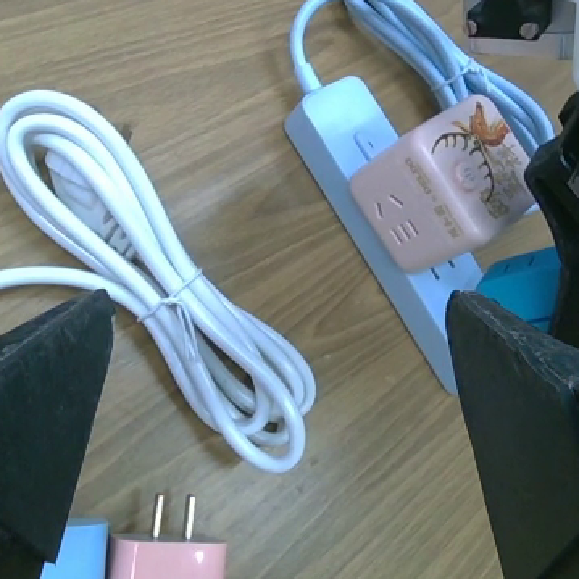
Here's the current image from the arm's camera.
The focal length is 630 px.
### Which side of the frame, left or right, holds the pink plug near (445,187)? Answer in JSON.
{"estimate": "right"}

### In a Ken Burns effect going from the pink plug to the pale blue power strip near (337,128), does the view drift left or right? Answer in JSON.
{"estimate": "left"}

